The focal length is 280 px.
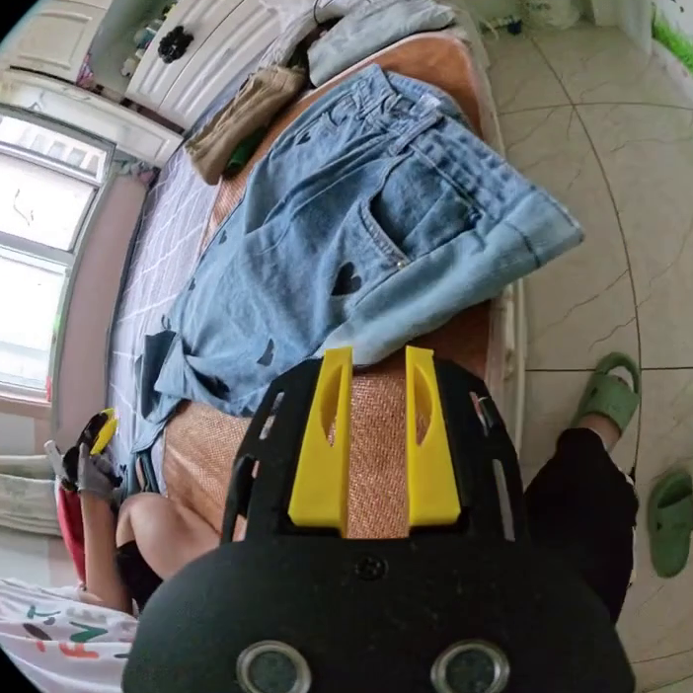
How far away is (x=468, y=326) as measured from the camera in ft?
0.71

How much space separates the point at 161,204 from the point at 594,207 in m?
2.04

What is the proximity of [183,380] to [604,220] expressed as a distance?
1.15m

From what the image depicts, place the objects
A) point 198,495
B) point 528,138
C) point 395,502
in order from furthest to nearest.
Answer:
point 528,138, point 198,495, point 395,502

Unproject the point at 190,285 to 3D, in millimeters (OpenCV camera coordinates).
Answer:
(-412, -158, 673)

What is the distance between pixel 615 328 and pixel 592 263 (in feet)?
0.62

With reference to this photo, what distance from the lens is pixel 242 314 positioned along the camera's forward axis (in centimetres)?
41.6

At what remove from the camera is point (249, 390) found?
0.38 meters

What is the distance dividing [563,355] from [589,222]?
0.40 meters

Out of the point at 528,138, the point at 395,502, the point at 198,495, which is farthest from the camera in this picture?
the point at 528,138

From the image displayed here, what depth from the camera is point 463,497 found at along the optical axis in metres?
0.06

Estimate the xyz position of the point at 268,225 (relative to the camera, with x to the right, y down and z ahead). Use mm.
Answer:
(-119, -175, 385)

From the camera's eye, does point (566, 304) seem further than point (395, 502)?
Yes

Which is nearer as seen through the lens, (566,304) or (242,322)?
(242,322)

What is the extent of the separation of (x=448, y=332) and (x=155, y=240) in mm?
1570

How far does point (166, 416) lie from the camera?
0.62m

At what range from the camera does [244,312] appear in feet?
1.34

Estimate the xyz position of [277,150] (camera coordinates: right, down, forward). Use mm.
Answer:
(-148, -382, 473)

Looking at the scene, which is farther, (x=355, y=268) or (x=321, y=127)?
(x=321, y=127)

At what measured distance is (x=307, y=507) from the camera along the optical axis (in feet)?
0.20

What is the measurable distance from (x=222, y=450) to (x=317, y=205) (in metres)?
0.39

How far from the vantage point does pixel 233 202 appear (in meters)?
0.61

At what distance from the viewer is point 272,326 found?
355 mm
